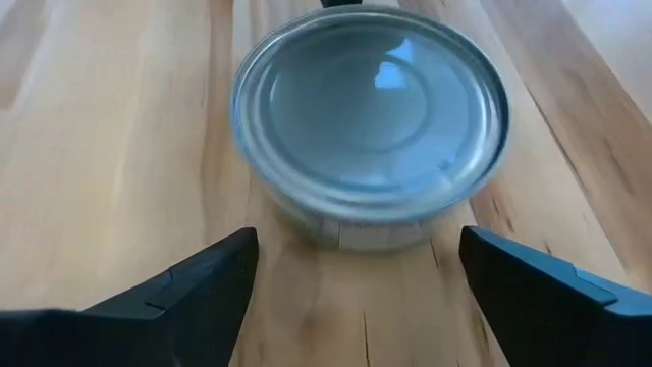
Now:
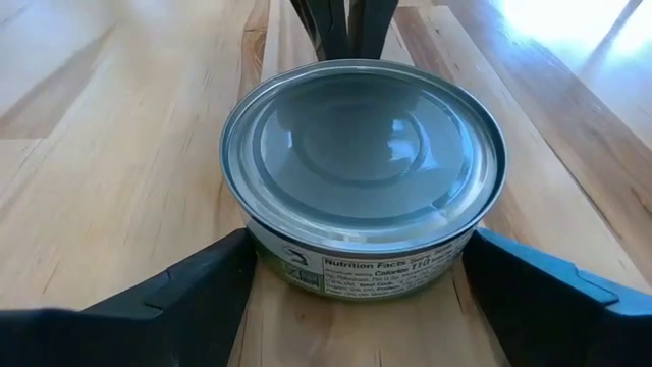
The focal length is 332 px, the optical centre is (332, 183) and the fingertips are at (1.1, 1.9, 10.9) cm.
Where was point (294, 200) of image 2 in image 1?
[304, 166]
